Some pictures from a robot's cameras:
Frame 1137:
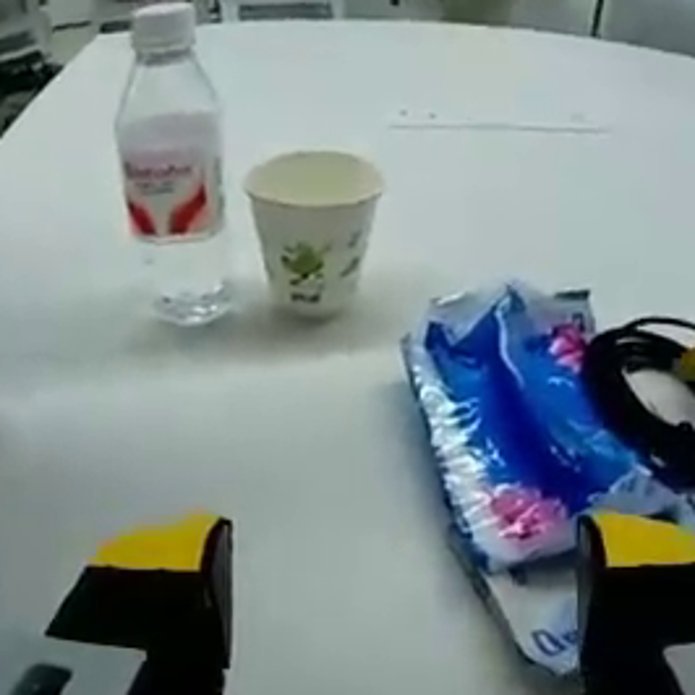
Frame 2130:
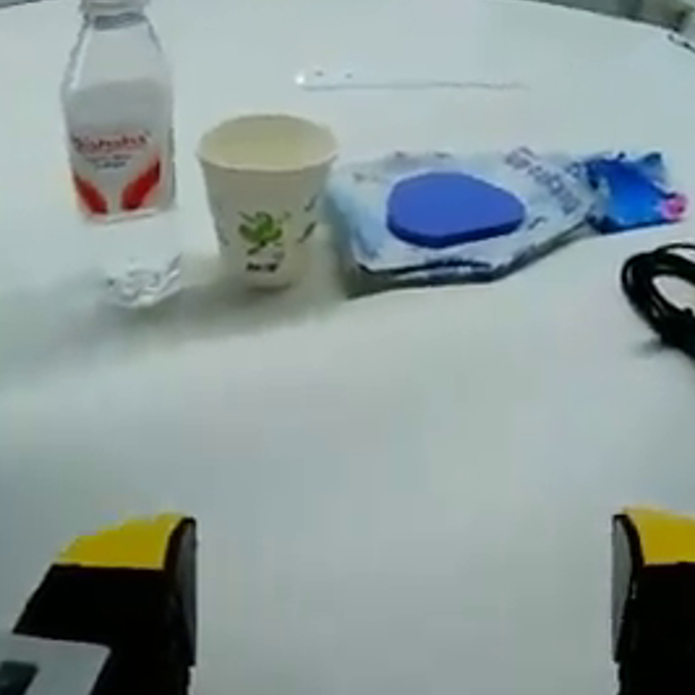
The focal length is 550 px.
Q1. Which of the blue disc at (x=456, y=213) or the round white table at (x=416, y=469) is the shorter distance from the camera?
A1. the round white table

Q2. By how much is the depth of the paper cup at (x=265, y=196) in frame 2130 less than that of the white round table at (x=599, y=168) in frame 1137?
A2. 29.2 centimeters

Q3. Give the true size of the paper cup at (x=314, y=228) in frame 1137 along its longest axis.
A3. roughly 9.6 centimeters

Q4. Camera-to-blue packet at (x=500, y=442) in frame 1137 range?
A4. roughly 23.5 centimeters

